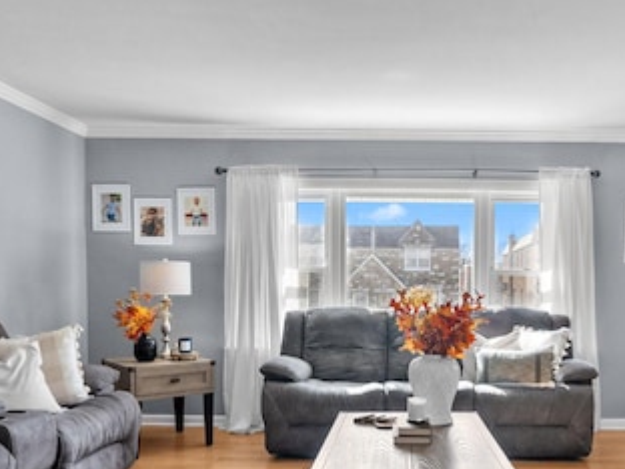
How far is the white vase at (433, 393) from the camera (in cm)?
314.5
